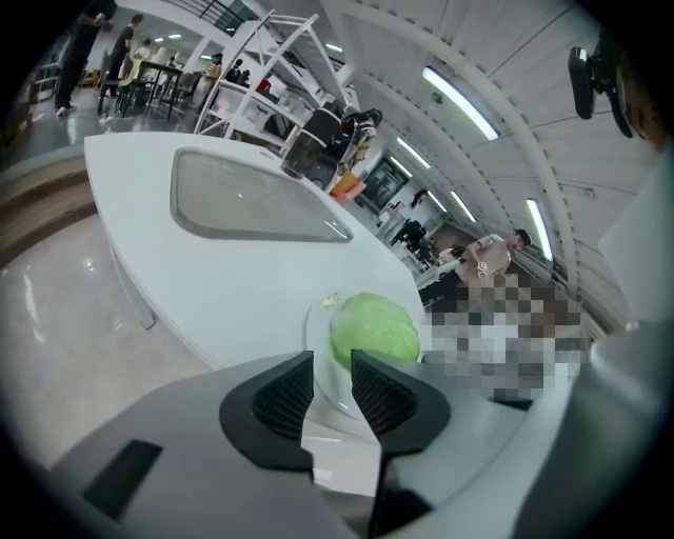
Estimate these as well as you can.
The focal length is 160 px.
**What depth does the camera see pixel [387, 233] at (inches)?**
Approx. 139.4 in

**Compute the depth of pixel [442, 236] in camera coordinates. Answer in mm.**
Approx. 4607 mm

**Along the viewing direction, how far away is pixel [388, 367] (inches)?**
Approx. 2.9 in

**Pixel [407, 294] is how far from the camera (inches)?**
Approx. 16.6 in

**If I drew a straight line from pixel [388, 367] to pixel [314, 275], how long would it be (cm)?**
Approx. 15.8 cm

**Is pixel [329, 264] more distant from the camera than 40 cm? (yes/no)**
No

